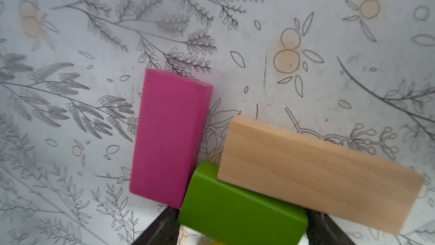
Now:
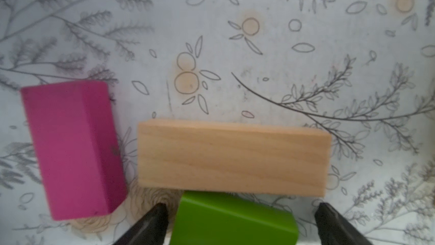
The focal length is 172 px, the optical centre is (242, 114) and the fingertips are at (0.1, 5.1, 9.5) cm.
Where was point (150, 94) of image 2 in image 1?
[246, 67]
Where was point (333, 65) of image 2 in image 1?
out of view
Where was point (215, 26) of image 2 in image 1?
[330, 3]
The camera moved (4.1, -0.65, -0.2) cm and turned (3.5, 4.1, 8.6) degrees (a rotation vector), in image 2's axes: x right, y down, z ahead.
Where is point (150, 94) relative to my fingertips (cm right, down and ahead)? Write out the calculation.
In image 1: (246, 67)
Lens distortion: small
Corrected for the turn = (246, 67) rotated by (-3.5, -4.1, -8.6) degrees = (228, 79)
Shift in x = 228 - 150 = 78 px
Pixels from centre = 228 - 242 = -14 px
Depth = (focal length · move right - pixels from centre · move ahead) / shift = (172 · 4.1 - (-14) · (-0.2)) / 78 = (705.2 - 2.8) / 78 = 702.4 / 78 = 9.0 cm
Right of the camera = (x - centre x) · depth / focal length = (150 - 242) · 9.0 / 172 = -4.8 cm
Down from the camera = (y - centre y) · depth / focal length = (94 - 114) · 9.0 / 172 = -1.0 cm
From the fingertips = (right, down, depth) - fingertips = (-4.8, -1.0, 9.0) - (0.1, 5.1, 9.5) = (-4.9, -6.1, -0.5) cm
Between the fingers? no
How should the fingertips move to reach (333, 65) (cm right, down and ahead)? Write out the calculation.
In image 1: out of view, so can't triangulate
Depth ≈ 8.9 cm
Right of the camera ≈ 4.8 cm
Down from the camera ≈ -2.4 cm
From the fingertips = (right, down, depth) - fingertips = (4.8, -2.4, 8.9) - (0.1, 5.1, 9.5) = (4.7, -7.5, -0.6) cm
Between the fingers? no
